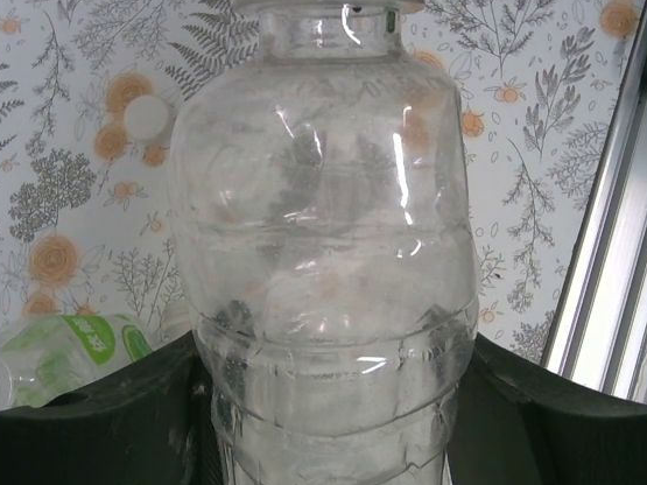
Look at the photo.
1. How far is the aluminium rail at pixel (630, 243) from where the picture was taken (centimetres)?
approximately 32.7 centimetres
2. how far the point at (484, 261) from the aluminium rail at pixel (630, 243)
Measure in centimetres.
approximately 10.7 centimetres
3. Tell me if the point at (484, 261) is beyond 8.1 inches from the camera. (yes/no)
yes
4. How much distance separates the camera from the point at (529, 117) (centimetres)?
approximately 34.8 centimetres
